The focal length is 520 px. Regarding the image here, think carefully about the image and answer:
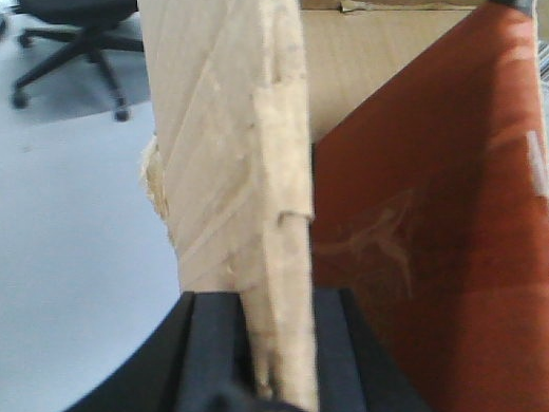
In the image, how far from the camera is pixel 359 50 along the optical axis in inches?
13.19

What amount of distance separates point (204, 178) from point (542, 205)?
0.333 ft

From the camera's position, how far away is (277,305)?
0.286 feet

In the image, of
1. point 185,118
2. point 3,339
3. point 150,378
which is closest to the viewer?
point 150,378

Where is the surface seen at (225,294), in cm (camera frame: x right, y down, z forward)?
(-1.0, 1.7, 10.3)

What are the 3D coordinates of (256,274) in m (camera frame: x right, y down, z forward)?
(-0.003, 0.012, 0.094)

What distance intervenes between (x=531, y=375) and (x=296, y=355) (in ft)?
0.354

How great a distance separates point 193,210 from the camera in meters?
0.158

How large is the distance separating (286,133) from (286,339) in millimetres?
34

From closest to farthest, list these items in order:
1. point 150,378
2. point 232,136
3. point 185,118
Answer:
1. point 150,378
2. point 232,136
3. point 185,118

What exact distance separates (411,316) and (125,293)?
3.026 ft

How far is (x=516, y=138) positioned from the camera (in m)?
0.170

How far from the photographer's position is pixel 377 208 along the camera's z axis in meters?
0.260

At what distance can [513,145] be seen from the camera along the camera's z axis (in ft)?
0.561

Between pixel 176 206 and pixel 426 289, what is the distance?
109 mm

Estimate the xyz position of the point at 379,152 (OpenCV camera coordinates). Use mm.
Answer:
(52, -27, 262)

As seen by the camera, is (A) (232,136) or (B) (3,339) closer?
(A) (232,136)

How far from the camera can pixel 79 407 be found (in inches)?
2.86

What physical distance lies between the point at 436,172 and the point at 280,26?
14.1 cm

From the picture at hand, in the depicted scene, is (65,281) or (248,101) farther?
(65,281)

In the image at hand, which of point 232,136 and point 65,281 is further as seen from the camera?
point 65,281

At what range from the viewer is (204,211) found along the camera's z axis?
5.60 inches

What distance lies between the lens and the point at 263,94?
0.090m
